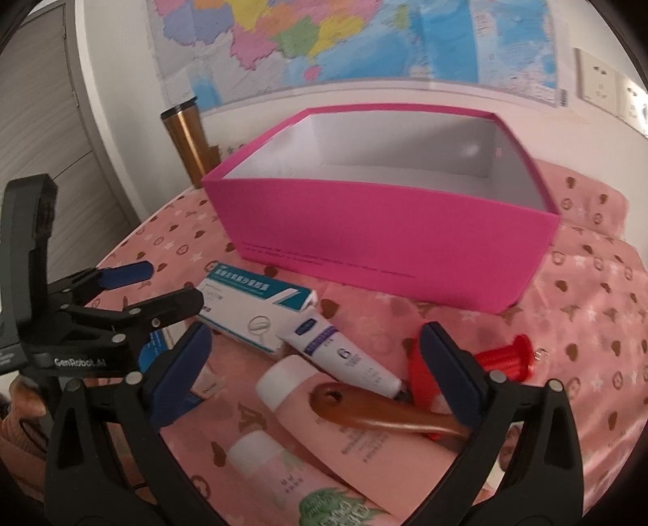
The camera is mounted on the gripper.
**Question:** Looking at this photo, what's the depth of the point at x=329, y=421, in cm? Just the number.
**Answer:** 13

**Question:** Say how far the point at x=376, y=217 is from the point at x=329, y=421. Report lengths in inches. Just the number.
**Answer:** 5

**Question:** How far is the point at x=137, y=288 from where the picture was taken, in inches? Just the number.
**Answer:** 12

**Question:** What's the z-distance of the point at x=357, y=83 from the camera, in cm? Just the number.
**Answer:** 33

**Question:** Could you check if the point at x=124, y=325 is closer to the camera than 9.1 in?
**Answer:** Yes.

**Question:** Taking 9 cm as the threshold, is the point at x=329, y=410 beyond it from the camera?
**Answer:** Yes.

